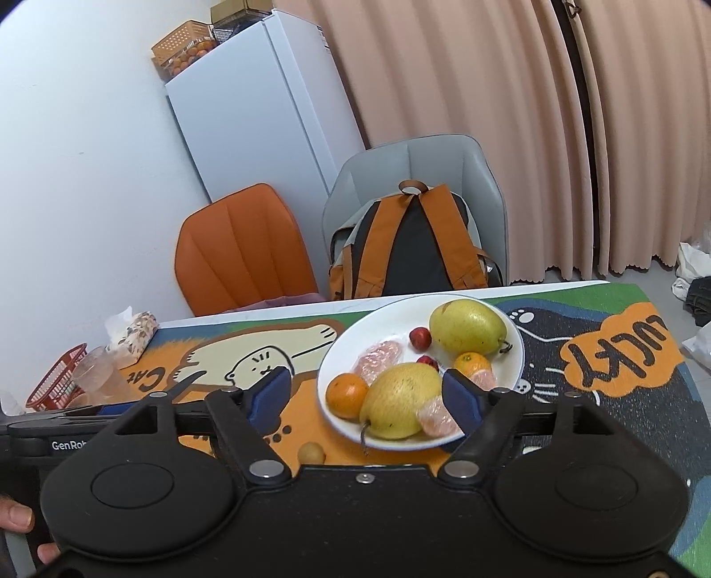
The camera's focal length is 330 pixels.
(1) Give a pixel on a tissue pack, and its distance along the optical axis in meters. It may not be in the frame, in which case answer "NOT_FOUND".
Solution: (131,331), 0.582 metres
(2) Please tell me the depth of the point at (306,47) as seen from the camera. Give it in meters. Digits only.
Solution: 0.901
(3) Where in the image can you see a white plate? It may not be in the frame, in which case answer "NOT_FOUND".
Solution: (346,348)
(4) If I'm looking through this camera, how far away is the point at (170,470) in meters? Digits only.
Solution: 0.049
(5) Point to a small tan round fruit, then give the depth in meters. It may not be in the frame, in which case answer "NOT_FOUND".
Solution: (311,452), 0.271 metres
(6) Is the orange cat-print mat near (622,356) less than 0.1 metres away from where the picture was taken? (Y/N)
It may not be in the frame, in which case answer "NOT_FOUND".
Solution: N
